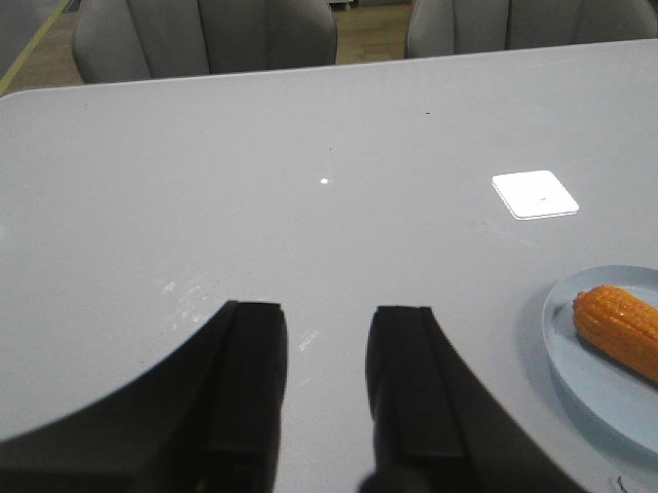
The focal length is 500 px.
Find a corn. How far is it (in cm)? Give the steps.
Pixel: (613, 318)
Endpoints: (608, 353), (640, 300)
Size in pixels = √((640 − 608)² + (353 − 300)²) = 62 px
Physical size ≈ 4.9 cm
Distance = focal length × physical size / size in pixels = 500 × 4.9 / 62 = 39.5 cm
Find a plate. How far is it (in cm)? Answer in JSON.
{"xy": [613, 392], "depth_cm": 38.3}
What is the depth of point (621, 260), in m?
0.490
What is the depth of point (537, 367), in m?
0.404
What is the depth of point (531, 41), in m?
1.028
